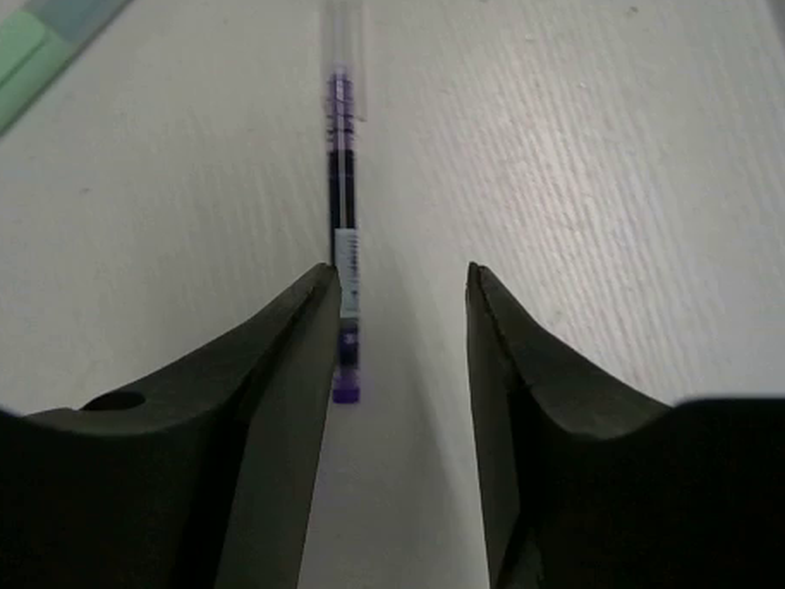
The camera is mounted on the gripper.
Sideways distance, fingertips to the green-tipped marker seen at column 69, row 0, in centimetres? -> 12.0 to the left
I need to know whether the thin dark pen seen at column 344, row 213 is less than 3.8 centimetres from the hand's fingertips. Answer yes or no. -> no
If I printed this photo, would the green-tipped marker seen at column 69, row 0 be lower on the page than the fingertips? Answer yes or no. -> no
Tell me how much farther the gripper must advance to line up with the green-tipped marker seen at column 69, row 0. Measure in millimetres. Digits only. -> 121
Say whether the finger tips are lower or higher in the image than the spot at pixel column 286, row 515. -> higher
